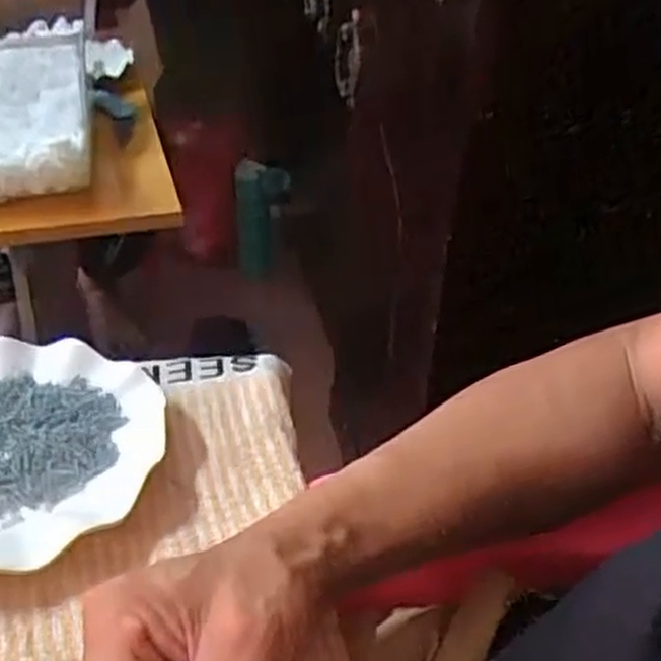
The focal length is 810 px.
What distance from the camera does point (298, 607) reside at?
29.1 cm

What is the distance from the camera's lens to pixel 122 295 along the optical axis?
1.36 metres

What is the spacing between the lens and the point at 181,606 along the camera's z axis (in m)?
0.28

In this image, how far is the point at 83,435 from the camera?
443 millimetres

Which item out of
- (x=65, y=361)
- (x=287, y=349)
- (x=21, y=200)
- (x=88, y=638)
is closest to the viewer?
(x=88, y=638)

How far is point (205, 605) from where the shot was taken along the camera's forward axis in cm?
27.7

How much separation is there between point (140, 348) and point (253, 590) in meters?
1.20

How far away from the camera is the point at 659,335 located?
410mm

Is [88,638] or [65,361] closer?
[88,638]

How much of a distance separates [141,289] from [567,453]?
3.542 feet

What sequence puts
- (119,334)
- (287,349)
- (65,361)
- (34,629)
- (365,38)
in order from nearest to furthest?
(34,629), (65,361), (365,38), (119,334), (287,349)

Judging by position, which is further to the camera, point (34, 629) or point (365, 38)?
point (365, 38)

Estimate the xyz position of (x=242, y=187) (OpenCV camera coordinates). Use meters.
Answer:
(-0.160, -0.252, 1.473)

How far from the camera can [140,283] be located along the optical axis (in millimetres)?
1369

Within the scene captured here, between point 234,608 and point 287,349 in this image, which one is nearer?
point 234,608

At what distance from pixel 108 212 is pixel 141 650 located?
52.3 cm

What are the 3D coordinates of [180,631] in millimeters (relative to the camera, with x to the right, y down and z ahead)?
(-53, 106, 272)

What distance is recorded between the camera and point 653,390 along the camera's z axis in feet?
1.35

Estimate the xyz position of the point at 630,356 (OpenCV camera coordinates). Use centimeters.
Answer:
(14.6, 1.4, 41.7)

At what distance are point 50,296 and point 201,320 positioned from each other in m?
0.29

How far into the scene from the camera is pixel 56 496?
0.41 metres

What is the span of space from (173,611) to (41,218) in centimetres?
50.7

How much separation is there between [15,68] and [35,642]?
64.3 centimetres
